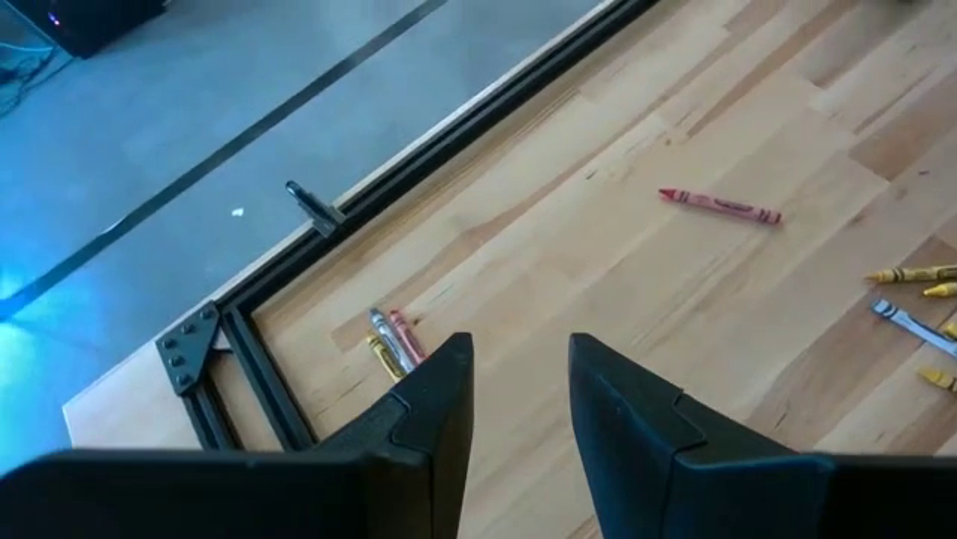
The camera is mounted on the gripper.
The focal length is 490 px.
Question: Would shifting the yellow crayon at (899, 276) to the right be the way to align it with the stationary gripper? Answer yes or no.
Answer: No.

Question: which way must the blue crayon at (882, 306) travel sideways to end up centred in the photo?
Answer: Left.

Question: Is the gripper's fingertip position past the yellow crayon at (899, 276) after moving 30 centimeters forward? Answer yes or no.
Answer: Yes.

